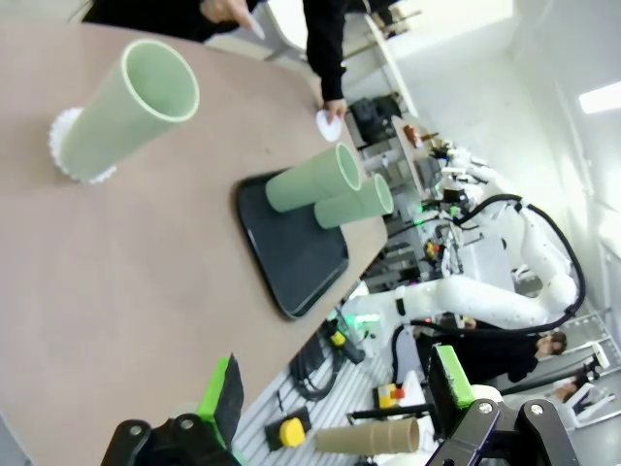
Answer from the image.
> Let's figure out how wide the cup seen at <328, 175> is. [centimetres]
I'd estimate 6.8 centimetres.
